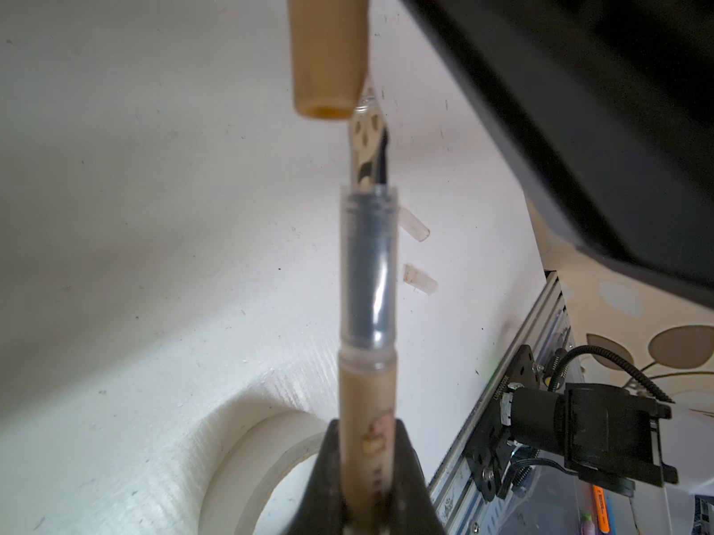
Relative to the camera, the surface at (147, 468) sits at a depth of 0.152m.
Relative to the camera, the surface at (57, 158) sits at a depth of 0.143m.
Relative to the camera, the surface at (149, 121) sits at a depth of 0.168m.
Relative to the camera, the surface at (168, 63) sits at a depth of 0.176m.
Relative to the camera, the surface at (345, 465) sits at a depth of 0.066m.
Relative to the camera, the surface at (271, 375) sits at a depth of 0.195m.
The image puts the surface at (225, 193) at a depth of 0.188m.
